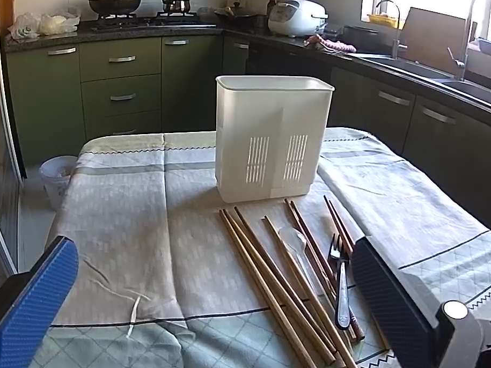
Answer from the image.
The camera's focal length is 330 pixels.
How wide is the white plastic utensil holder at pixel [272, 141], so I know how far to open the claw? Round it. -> I'd estimate 14 cm.
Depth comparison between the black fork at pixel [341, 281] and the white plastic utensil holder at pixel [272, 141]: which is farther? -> I'd go with the white plastic utensil holder.
